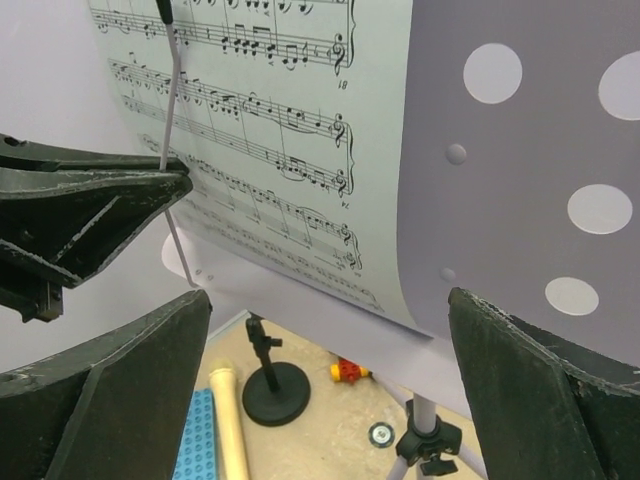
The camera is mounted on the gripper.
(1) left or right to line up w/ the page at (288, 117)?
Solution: left
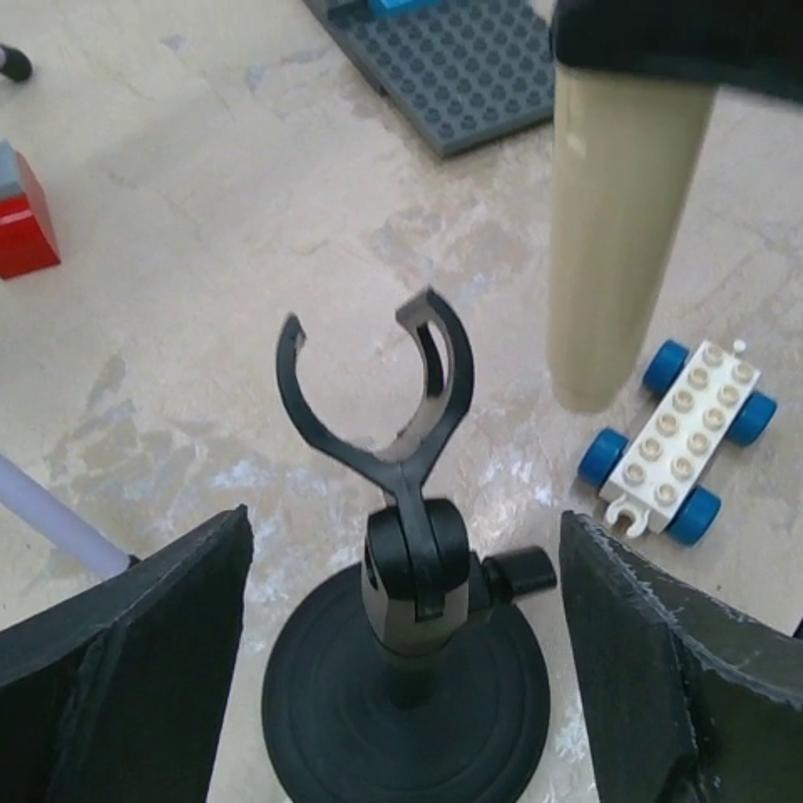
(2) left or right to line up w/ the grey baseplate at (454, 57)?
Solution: right
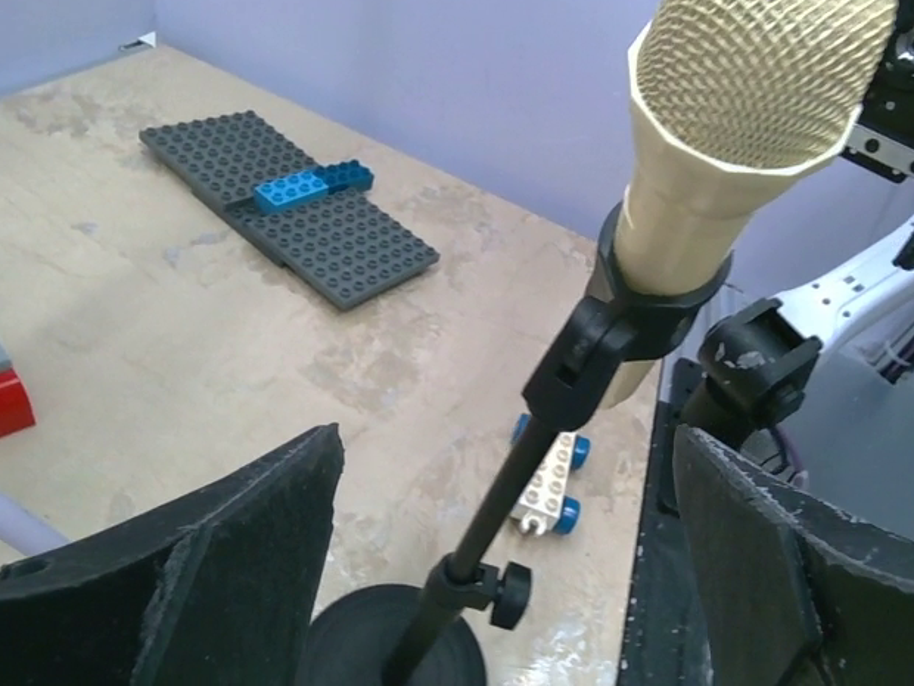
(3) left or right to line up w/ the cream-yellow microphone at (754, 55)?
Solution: right
